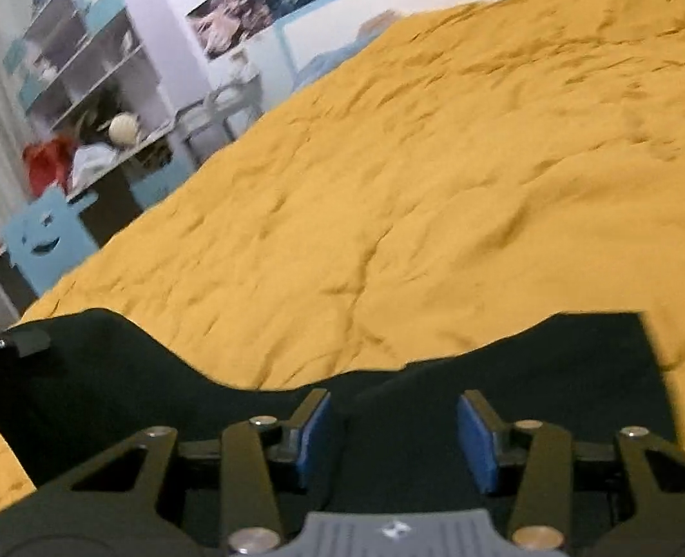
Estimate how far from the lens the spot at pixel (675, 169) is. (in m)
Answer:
0.349
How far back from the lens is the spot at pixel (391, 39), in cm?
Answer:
138.7
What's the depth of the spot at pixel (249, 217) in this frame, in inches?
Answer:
32.7
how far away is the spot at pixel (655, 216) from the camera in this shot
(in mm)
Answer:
309
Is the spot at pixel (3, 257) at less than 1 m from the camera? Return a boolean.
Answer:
False
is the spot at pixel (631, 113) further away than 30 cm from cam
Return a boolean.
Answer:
True
